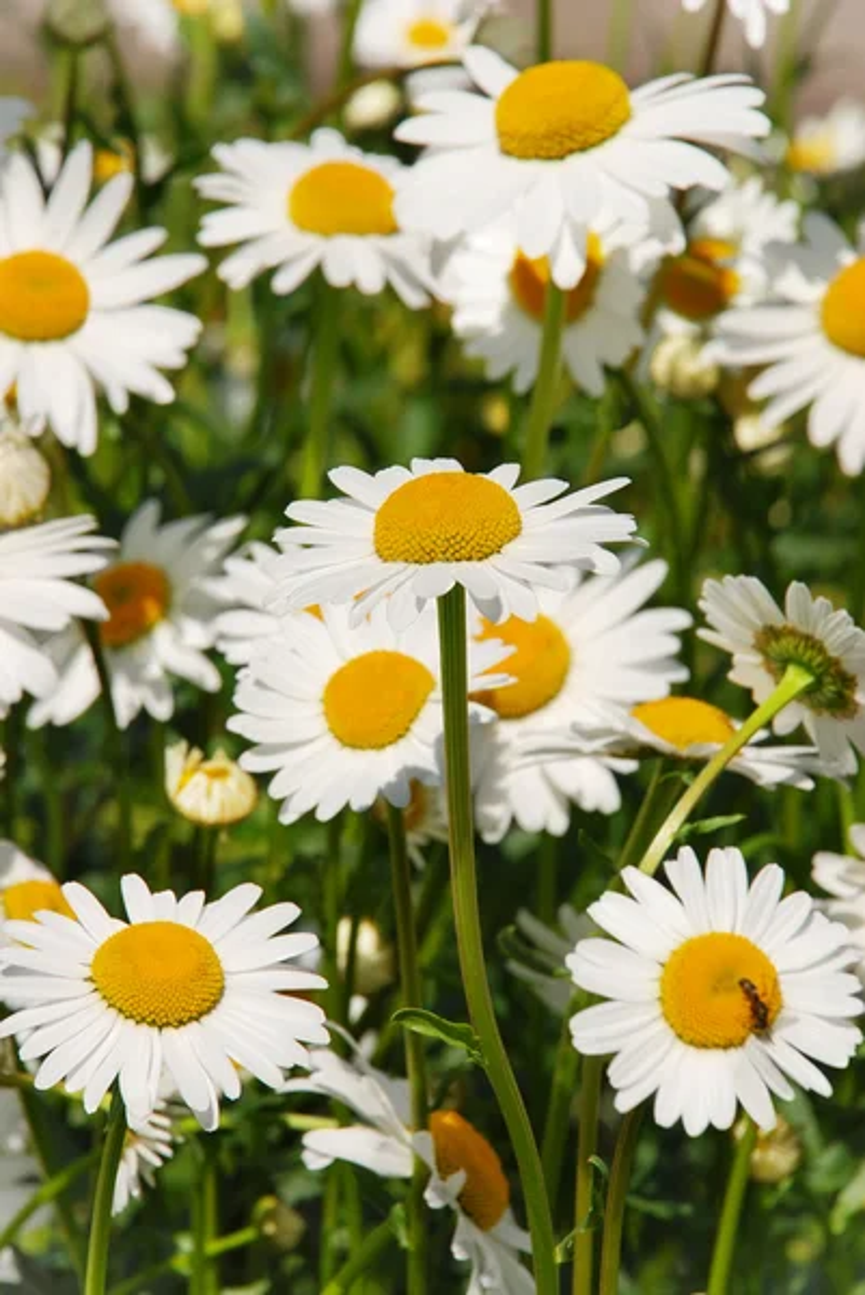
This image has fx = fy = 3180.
> Is the yellow pollen disc @ [445, 519] bigger than the small white flower @ [443, 538], or the other way around?
A: the yellow pollen disc
B: the small white flower
B: the small white flower
> For this photo, is the green stem @ [320, 396] or the small white flower @ [443, 538] closer to the camera?
A: the small white flower
B: the green stem
A: the small white flower
